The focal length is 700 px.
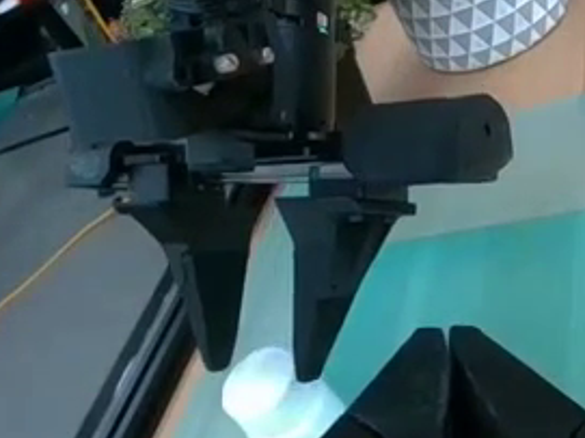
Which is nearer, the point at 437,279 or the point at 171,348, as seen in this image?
the point at 437,279

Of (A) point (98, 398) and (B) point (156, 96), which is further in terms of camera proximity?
(A) point (98, 398)

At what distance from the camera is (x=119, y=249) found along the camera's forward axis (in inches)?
105.31

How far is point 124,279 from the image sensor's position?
2.487 m

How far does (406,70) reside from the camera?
0.585 metres

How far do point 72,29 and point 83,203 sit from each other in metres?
0.772

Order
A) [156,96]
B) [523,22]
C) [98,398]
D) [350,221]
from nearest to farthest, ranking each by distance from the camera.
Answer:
[156,96], [350,221], [523,22], [98,398]

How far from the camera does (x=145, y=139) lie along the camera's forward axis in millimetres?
251

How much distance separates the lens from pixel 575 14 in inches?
20.34

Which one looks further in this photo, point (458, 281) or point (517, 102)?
point (517, 102)

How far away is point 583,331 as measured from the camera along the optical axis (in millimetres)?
311

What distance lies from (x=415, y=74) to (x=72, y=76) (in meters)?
0.364

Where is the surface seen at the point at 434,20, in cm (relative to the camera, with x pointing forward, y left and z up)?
(51.1, -10.6, 14.7)

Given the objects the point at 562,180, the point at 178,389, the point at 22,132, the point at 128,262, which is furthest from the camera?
the point at 22,132

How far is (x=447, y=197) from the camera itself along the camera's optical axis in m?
0.392

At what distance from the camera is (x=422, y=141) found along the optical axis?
0.243 m

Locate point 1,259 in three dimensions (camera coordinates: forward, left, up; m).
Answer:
(3.185, 1.244, -0.181)

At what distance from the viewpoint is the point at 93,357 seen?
2230mm

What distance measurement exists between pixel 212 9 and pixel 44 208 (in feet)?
10.897

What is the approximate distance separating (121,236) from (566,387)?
256.0 centimetres

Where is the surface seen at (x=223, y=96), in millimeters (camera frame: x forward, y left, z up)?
(235, 22, 40)

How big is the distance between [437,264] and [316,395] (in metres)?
0.131

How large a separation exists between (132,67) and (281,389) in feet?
0.456
